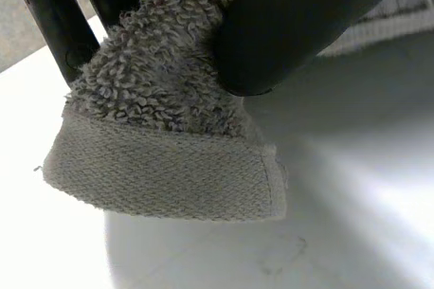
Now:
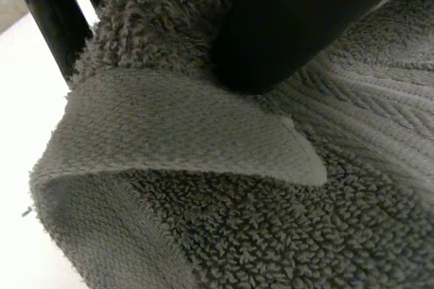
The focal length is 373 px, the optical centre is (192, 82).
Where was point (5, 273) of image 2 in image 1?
out of view
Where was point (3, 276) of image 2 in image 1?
out of view
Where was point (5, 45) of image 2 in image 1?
[42, 58]
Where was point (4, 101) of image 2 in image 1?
[29, 109]
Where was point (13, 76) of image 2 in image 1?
[42, 87]
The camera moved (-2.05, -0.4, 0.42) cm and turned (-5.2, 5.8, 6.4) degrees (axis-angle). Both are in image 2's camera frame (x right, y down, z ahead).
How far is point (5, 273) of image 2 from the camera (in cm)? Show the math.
Same point in image 1: out of view, so can't triangulate
Depth by eye: about 20.2 cm
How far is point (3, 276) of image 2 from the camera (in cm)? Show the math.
Same point in image 1: out of view, so can't triangulate
Depth by eye: about 20.1 cm
